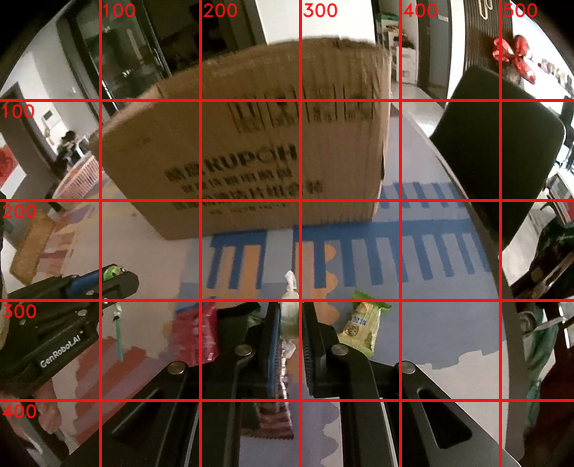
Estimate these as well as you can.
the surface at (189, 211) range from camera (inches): 7.4
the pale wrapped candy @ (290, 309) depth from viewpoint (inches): 4.4
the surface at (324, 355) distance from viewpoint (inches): 2.8
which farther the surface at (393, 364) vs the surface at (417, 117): surface at (417, 117)
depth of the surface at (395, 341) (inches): 5.5
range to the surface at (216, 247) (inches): 8.6
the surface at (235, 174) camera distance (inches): 5.9
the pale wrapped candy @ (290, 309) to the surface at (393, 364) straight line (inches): 3.7
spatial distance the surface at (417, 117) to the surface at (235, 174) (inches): 92.7
